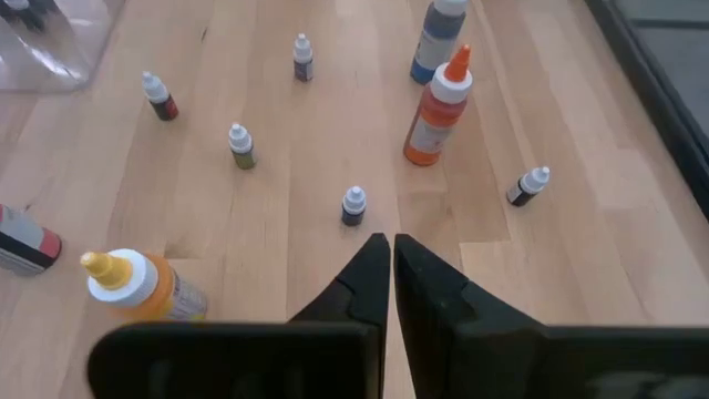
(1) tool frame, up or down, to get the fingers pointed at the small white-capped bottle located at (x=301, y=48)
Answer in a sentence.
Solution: To aim directly at the small white-capped bottle located at (x=301, y=48), the end effector must shift, in its own frame, up.
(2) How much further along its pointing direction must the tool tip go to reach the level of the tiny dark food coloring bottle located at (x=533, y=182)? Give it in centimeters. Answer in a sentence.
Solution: In the gripper's forward direction, the gap from the tips to the tiny dark food coloring bottle located at (x=533, y=182) measures 18.3 centimeters.
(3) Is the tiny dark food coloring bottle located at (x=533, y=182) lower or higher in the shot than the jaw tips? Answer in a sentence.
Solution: The tiny dark food coloring bottle located at (x=533, y=182) is higher in the shot.
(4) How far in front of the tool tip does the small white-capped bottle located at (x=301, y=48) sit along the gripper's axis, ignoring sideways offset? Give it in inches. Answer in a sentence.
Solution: Along the tool axis, the small white-capped bottle located at (x=301, y=48) sits beyond the tool tip by 10.7 inches.
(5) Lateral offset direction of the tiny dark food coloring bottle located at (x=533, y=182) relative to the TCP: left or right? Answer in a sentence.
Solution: Compared with the jaws, the tiny dark food coloring bottle located at (x=533, y=182) is off to the right.
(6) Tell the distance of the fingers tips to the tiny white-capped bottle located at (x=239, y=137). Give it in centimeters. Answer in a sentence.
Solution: From the end effector fingertips to the tiny white-capped bottle located at (x=239, y=137) it is 21.3 centimeters.
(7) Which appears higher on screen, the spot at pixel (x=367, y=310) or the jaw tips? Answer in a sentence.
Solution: The jaw tips are higher in the shot.
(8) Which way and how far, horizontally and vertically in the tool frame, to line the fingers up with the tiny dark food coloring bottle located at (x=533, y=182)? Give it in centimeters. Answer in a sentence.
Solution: Aligning the claw with the tiny dark food coloring bottle located at (x=533, y=182) in the gripper frame takes 13.5 centimeters to the right and 3.5 centimeters down.
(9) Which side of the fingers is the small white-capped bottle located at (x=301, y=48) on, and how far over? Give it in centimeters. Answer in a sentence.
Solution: Relative to the jaws, the side-to-side position of the small white-capped bottle located at (x=301, y=48) is 6.1 centimeters to the left.
